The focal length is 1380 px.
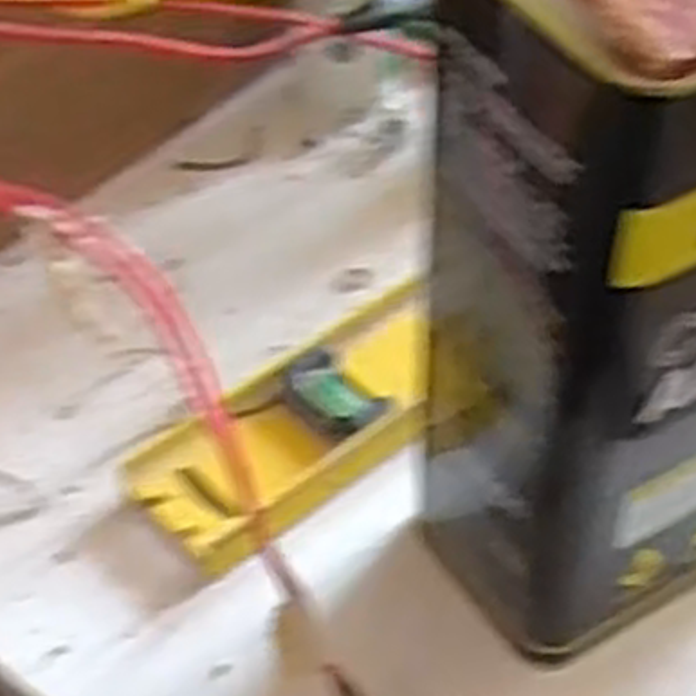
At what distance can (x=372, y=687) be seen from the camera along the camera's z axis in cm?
48.1

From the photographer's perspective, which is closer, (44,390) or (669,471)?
(669,471)

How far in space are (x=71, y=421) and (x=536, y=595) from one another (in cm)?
20.6

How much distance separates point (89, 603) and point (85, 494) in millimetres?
50

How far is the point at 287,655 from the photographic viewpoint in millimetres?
427

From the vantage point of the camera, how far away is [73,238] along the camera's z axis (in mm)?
410

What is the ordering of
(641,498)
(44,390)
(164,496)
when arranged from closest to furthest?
(641,498) → (164,496) → (44,390)

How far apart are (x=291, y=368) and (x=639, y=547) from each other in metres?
0.168

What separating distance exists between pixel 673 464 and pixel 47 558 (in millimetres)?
235

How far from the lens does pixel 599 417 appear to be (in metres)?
0.387

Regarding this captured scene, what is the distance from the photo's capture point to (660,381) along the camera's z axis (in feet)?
1.231

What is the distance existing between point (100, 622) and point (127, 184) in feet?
0.787

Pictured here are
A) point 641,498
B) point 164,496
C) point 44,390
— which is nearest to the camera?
point 641,498

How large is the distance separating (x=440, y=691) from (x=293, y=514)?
8.6 centimetres

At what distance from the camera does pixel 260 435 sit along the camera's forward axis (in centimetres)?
53.3

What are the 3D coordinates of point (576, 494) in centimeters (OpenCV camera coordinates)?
(6.9, 4.4, 41.4)

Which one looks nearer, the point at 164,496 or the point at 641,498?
the point at 641,498

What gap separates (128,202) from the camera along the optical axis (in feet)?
2.149

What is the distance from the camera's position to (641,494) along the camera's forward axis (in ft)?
1.358

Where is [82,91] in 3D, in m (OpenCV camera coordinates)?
(-0.102, -0.099, 0.572)

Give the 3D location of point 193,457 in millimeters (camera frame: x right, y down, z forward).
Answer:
(-57, 41, 524)

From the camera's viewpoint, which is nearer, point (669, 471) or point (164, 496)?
point (669, 471)

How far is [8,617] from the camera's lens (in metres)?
0.490
